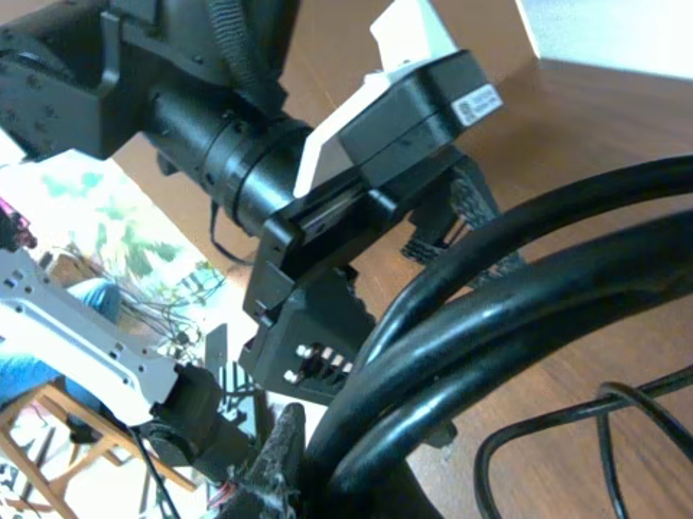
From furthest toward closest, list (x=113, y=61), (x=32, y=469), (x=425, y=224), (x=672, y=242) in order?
(x=32, y=469), (x=425, y=224), (x=113, y=61), (x=672, y=242)

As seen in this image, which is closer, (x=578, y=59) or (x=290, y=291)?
(x=290, y=291)

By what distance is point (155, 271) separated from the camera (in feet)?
8.604

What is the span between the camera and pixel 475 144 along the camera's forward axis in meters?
0.849

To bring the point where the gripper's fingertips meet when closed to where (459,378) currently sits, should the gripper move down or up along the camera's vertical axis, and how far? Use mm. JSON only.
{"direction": "up", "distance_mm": 18}

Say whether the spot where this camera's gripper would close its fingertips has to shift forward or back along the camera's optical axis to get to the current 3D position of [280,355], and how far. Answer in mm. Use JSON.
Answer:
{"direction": "forward", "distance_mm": 84}

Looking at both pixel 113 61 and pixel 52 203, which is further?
pixel 52 203

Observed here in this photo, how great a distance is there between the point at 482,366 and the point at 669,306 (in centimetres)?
45.8

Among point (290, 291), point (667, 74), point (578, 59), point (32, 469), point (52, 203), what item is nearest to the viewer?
point (290, 291)

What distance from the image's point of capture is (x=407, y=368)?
2.68 inches

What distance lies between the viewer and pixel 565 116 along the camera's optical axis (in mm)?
757

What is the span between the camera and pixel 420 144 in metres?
0.153

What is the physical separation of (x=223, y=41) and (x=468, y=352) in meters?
0.167

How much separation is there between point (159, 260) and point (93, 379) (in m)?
2.320

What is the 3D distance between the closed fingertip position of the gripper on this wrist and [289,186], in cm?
13.0

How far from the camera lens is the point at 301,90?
2.994 feet

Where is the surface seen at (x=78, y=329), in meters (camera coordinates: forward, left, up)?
(0.419, 0.242, -0.063)

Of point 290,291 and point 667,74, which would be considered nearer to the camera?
point 290,291

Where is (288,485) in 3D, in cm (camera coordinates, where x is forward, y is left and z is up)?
(6.2, 0.8, -3.0)

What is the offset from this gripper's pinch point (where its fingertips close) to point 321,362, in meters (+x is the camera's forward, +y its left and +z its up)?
(0.091, 0.009, -0.006)

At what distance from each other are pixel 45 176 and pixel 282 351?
261.7cm

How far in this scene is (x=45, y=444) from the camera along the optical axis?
2269 mm

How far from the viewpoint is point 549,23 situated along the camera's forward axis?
87.5 cm

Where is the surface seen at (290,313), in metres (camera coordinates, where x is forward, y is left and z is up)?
(0.168, 0.020, -0.019)

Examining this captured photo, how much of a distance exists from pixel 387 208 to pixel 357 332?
0.057 meters

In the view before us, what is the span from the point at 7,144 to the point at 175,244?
97.31 inches

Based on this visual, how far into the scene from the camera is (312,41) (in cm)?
87.7
